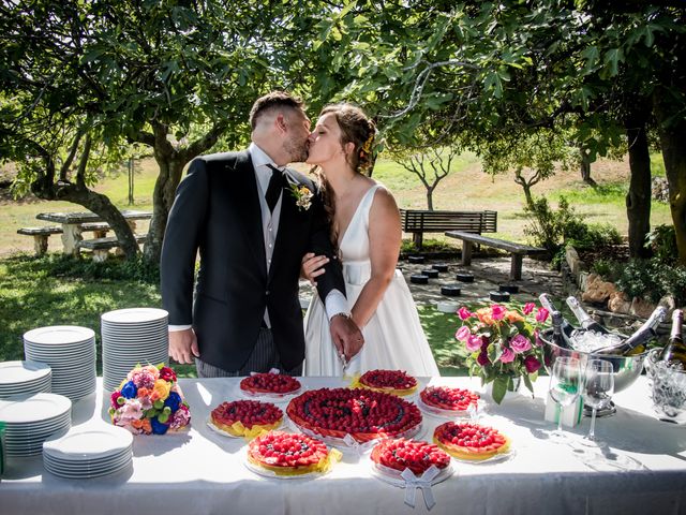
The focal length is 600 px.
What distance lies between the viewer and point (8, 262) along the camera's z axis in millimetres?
13547

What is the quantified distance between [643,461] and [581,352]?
0.43 metres

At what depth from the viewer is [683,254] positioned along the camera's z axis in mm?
8320

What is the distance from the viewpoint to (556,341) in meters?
2.55

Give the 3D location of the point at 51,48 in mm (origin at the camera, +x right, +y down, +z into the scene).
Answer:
(-3484, -2496, 7215)

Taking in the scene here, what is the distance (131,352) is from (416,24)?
5.04 metres

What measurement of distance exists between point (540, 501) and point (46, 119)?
32.6 feet

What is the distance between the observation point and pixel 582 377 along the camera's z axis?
220 centimetres

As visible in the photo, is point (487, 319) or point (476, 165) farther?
point (476, 165)

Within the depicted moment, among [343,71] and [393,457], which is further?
[343,71]

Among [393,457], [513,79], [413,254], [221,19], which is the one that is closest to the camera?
[393,457]

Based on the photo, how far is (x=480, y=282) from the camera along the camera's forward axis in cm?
1159

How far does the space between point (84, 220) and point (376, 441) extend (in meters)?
12.8

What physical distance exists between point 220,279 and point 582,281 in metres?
8.22

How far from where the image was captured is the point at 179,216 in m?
2.79

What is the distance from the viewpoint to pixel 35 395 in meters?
2.09

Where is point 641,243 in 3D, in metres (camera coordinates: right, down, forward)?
(5.60, -0.27, 11.30)

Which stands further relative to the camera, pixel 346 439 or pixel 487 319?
pixel 487 319

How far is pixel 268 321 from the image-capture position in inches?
118

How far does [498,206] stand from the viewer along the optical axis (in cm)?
2895

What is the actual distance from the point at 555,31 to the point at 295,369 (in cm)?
371

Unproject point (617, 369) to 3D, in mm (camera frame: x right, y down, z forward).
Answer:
(1071, 436, 2348)

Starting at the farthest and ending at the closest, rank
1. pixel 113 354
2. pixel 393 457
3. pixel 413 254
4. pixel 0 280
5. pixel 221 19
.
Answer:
1. pixel 413 254
2. pixel 0 280
3. pixel 221 19
4. pixel 113 354
5. pixel 393 457
